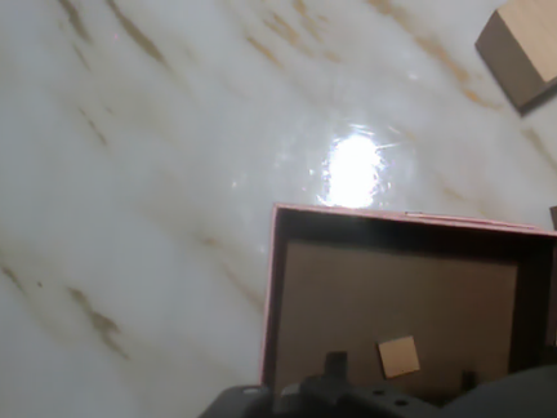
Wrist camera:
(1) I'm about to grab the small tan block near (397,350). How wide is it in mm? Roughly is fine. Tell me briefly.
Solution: About 21mm, judging by the image.
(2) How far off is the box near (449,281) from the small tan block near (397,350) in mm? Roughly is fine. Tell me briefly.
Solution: That's roughly 52mm.
